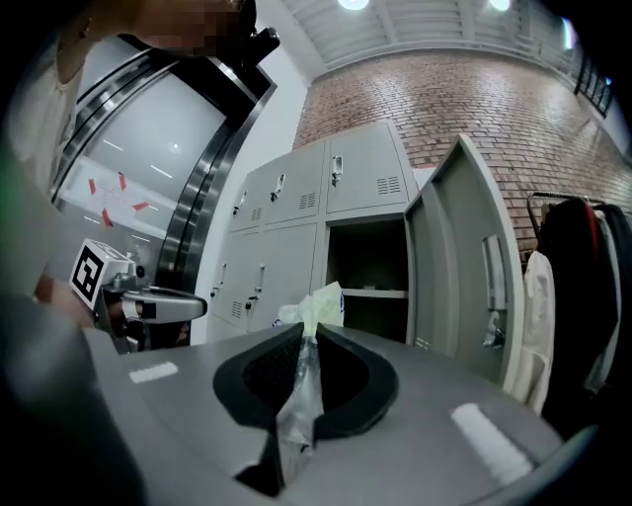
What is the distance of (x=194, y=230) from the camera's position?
0.62 metres

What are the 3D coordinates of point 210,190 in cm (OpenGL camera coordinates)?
(-58.2, 33.5, -69.5)

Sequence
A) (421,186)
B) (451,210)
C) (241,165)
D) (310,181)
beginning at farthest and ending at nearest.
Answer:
(241,165) > (421,186) > (310,181) > (451,210)

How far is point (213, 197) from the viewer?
0.71 meters

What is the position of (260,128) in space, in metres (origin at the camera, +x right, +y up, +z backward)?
(-0.469, 1.028, -1.011)

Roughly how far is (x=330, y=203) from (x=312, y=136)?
1.28m

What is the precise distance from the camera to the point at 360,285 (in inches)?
26.84

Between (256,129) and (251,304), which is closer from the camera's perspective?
(251,304)

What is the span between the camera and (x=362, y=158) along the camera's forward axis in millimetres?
489

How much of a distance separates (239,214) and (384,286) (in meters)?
0.83

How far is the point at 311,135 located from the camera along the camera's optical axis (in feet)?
4.33

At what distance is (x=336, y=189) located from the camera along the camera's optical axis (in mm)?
506

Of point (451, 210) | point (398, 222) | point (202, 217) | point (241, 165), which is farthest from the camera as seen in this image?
point (241, 165)

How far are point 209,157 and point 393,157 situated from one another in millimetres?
1156

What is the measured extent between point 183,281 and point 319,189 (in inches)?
29.11

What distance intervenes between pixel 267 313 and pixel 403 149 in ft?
2.46

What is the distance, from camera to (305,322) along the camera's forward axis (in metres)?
0.10

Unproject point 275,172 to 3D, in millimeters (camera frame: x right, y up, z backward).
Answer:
(-216, 414, -722)

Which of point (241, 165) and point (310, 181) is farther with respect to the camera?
point (241, 165)

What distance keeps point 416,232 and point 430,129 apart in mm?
1195

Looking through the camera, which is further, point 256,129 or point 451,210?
point 256,129

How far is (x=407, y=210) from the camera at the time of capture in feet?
1.16

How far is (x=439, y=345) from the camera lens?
0.568 feet
